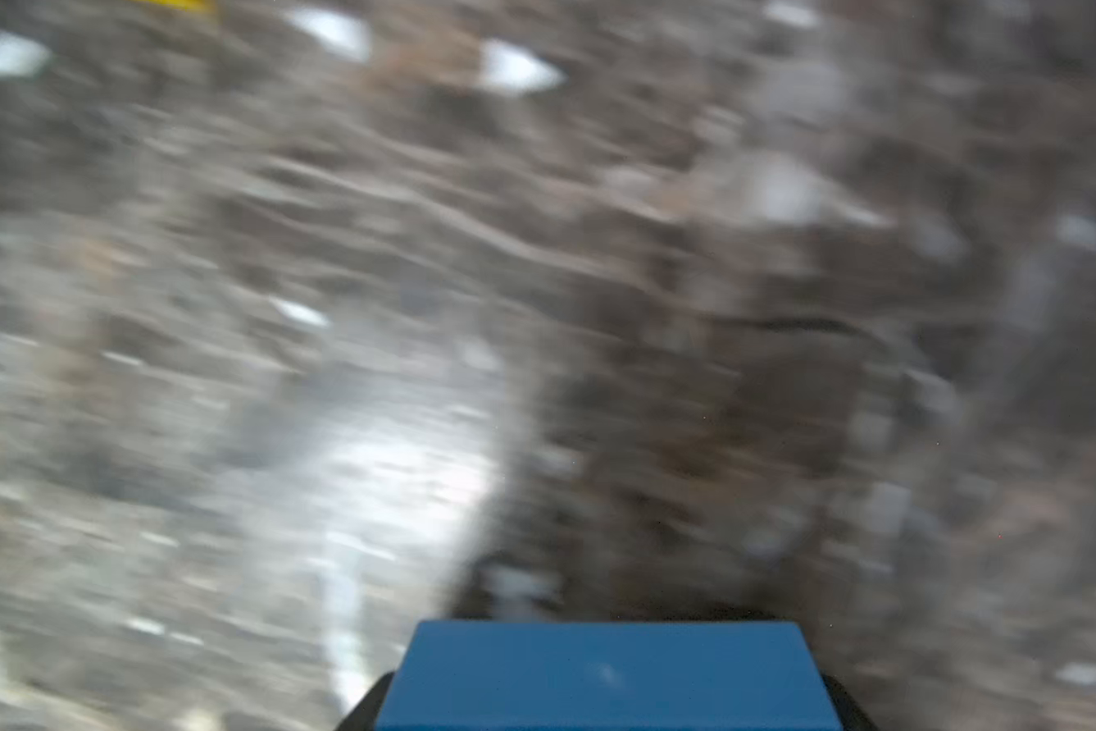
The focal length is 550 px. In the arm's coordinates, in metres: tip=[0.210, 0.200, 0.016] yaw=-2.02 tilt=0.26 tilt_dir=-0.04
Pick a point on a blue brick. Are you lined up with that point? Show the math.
Blue brick: at (602, 671)
Spot straight below the gripper: (604, 695)
Error right in the picture ≈ 0.002 m
Error up in the picture ≈ 0.013 m
Picture right, in the arm's axes = (cos(yaw), sin(yaw)) = (cos(-2.02), sin(-2.02)) = (-0.434, -0.901)
Picture up, in the arm's axes = (-sin(yaw), cos(yaw)) = (0.901, -0.434)
Move = error right × picture right + error up × picture up = 0.002 × (-0.434, -0.901) + 0.013 × (0.901, -0.434) = (0.011, -0.007) m
Target = tip + move = (0.210, 0.200) + (0.011, -0.007) = (0.221, 0.193) m
Length of the move = √(0.011² + (-0.007)²) = 0.013 m
Lined up (within 0.02 m)? 0.013 < 0.02, so yes
